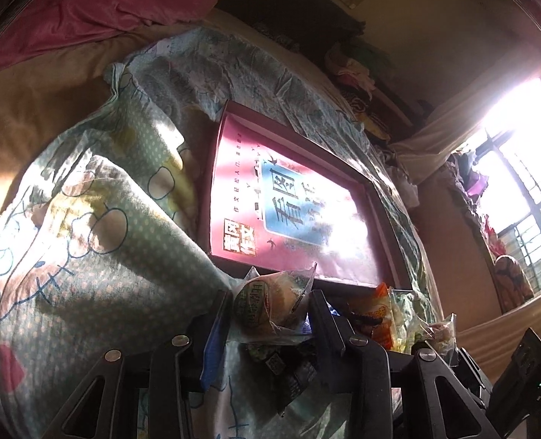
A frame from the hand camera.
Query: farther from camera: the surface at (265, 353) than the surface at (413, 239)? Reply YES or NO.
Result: NO
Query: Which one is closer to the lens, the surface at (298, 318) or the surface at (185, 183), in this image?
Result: surface at (298, 318)
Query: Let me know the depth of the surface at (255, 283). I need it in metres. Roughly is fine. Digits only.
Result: 0.11
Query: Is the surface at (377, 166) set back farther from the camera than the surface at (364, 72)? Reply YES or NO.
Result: NO
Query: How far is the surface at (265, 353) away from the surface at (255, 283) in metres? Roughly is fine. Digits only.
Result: 0.07
